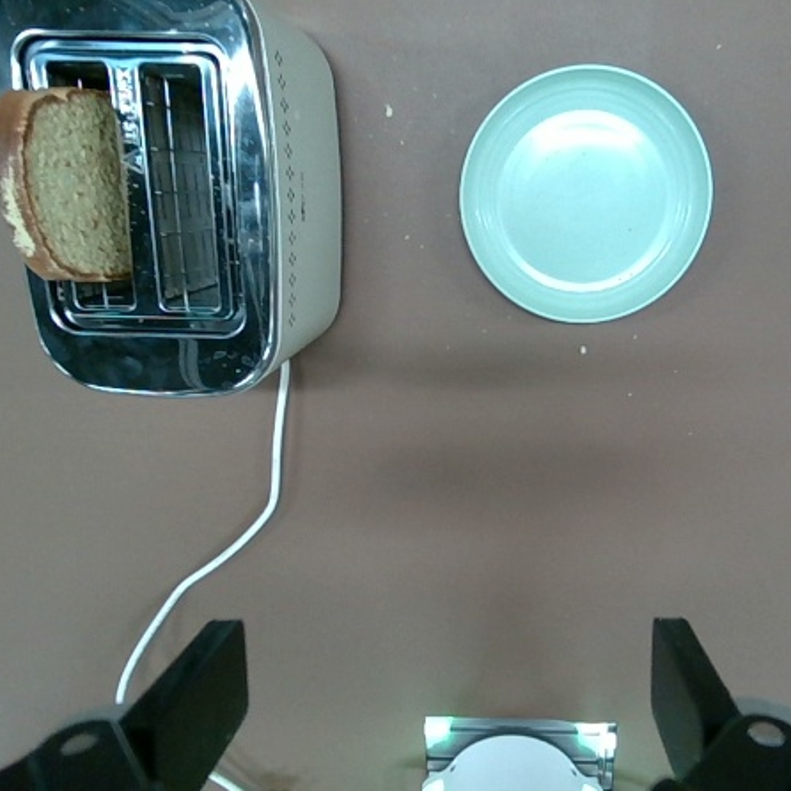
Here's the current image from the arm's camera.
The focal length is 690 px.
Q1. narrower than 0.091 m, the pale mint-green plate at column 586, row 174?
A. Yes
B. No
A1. B

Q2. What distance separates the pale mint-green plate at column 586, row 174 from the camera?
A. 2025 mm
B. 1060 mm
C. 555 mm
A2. C

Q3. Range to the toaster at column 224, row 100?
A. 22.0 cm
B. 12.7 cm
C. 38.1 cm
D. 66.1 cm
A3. C

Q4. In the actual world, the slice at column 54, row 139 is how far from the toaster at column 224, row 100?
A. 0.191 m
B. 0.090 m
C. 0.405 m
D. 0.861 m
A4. B

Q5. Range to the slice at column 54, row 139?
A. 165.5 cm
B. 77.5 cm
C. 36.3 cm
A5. C

